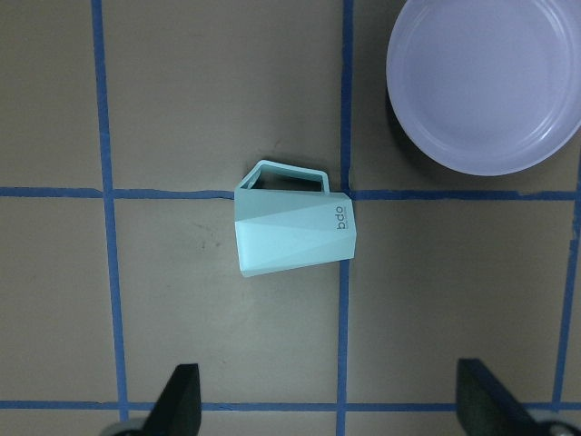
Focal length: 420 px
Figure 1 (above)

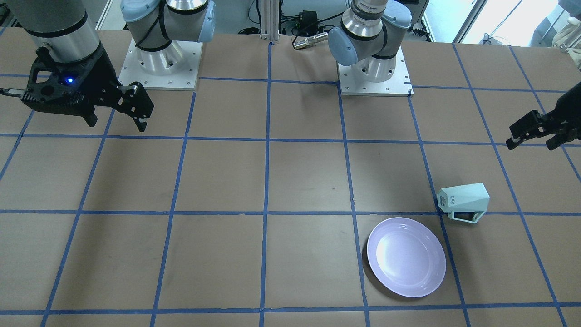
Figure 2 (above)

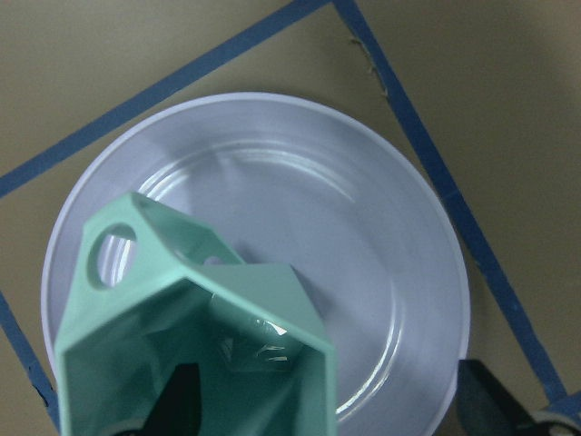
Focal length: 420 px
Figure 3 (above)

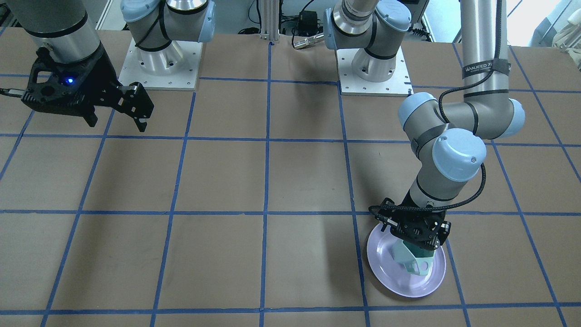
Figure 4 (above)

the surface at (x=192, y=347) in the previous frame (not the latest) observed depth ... 7.7 inches
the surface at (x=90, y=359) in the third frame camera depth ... 4.9 inches
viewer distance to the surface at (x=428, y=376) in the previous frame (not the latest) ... 7.7 inches
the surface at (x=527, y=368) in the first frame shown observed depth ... 18.3 inches
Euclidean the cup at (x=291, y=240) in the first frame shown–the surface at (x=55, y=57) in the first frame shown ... 11.5 inches
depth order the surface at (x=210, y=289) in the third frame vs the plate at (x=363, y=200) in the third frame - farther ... the plate at (x=363, y=200) in the third frame
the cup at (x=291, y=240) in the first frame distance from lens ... 14.4 inches
